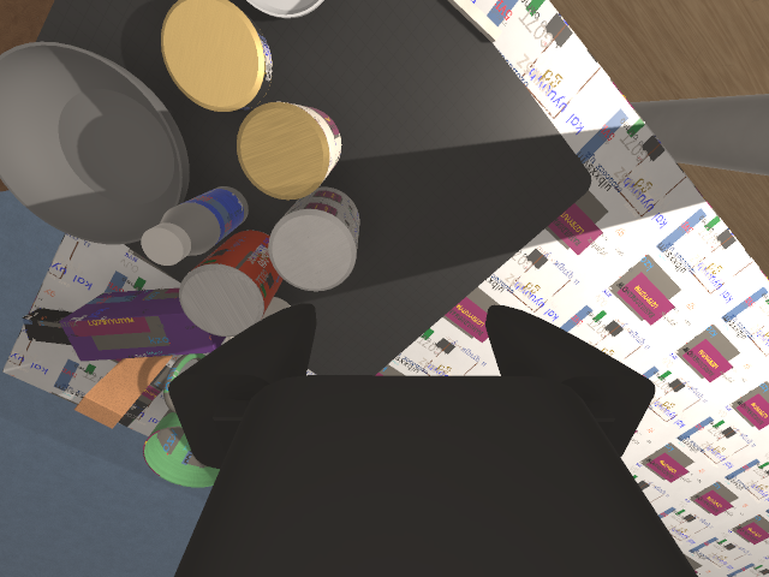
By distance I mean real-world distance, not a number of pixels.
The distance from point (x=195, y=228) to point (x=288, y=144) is 0.11 m.
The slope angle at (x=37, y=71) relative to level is 58°.
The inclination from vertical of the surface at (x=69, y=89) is 55°.
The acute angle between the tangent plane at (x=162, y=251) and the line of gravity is 90°.
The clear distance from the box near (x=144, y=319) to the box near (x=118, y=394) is 0.01 m.
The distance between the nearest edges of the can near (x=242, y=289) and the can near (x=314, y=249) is 0.02 m.
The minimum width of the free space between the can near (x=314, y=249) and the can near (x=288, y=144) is 0.01 m.
